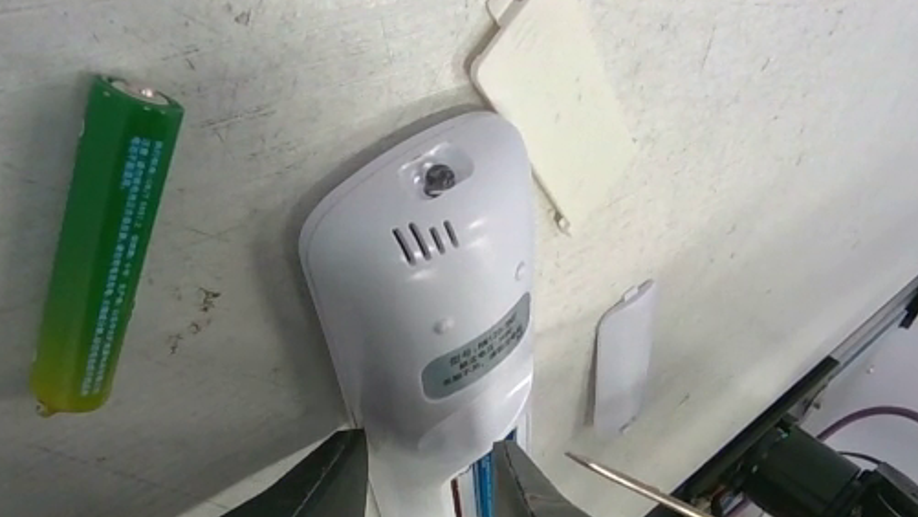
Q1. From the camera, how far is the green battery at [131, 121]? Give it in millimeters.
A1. roughly 80 mm

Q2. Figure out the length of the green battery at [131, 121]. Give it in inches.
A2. roughly 1.7 in

